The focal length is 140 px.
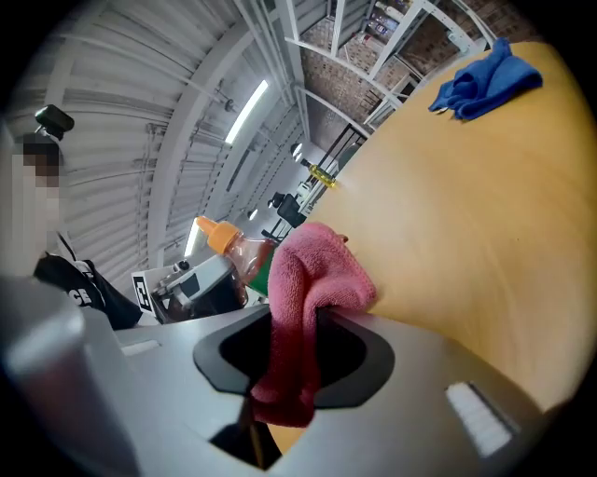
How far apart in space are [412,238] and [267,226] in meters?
5.204

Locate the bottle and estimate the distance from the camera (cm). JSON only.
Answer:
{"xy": [238, 253], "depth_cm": 13.6}

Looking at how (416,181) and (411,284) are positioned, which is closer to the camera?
(411,284)

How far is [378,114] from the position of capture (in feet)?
4.173

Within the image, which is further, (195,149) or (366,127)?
(366,127)

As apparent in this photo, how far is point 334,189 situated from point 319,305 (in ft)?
1.948

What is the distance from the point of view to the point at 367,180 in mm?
303

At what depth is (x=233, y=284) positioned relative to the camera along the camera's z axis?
17.1 cm

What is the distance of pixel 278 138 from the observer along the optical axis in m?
3.994

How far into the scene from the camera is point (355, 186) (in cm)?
35.2

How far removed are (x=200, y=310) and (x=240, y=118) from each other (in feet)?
8.512

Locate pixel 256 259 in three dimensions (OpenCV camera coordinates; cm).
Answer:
(-3.9, 2.3, 13.1)

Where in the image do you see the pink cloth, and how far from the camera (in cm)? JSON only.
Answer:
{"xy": [304, 298], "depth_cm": 8.9}

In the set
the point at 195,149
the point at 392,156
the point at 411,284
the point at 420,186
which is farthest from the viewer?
the point at 195,149

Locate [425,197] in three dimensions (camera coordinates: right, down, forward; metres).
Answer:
(0.131, -0.038, 0.112)

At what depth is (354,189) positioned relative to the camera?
0.346 meters

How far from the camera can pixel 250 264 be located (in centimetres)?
13.1

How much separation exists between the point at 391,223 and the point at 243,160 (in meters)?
4.007

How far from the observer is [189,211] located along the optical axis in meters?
2.981
